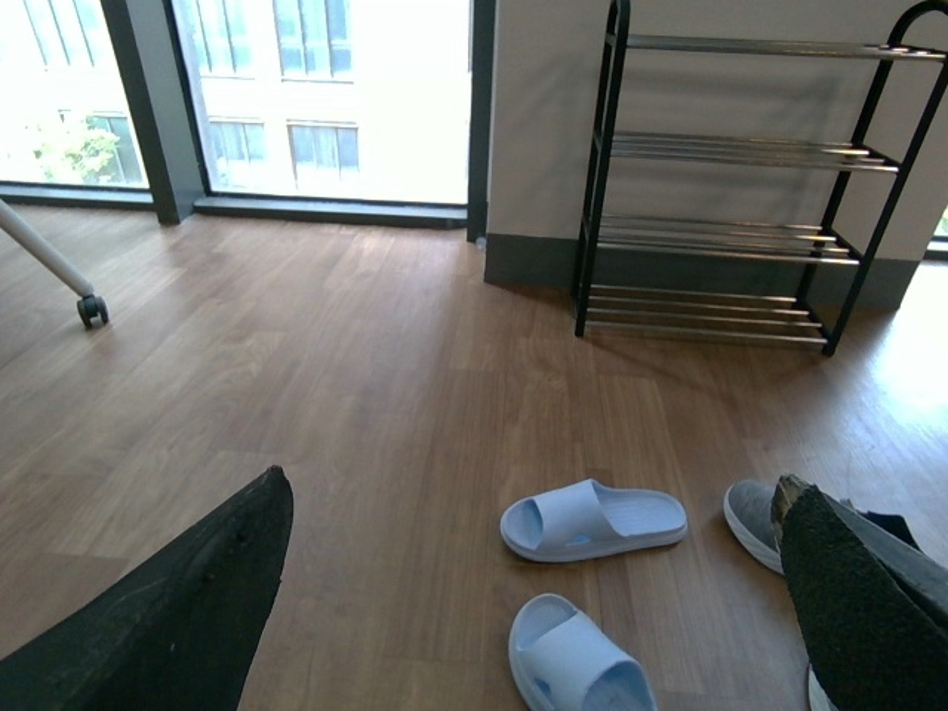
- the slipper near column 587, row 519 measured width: 90 mm
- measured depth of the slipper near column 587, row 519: 694 mm
